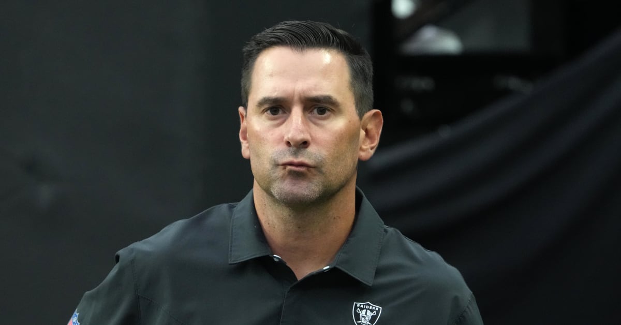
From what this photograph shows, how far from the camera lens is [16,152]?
7566 millimetres

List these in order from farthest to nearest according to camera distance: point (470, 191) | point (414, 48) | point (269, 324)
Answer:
point (414, 48), point (470, 191), point (269, 324)

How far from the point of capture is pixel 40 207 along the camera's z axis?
756 centimetres

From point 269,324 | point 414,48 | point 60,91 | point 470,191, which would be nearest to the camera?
point 269,324

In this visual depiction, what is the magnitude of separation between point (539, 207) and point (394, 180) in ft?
2.41

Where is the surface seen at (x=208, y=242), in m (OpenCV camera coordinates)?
(-0.30, 0.23, 5.28)

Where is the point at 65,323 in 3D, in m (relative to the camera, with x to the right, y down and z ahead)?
(-1.03, 0.68, 7.59)

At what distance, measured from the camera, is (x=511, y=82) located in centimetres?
1094

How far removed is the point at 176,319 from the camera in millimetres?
4977

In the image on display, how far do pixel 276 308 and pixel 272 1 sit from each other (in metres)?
3.13

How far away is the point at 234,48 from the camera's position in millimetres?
7699

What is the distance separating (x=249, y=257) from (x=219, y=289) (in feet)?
0.41

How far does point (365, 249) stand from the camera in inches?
208

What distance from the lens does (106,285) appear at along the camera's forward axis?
17.0 feet

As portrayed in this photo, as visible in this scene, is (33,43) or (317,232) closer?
(317,232)

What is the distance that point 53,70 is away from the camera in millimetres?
7516

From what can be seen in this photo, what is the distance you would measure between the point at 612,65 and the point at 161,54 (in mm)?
2401

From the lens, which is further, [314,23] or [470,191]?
[470,191]

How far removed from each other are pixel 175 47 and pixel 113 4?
32 centimetres

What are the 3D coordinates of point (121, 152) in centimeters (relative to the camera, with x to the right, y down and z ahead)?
(-79, -4, 757)

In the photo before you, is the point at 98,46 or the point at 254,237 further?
the point at 98,46

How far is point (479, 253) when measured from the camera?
882 centimetres

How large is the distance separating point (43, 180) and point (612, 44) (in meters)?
2.91
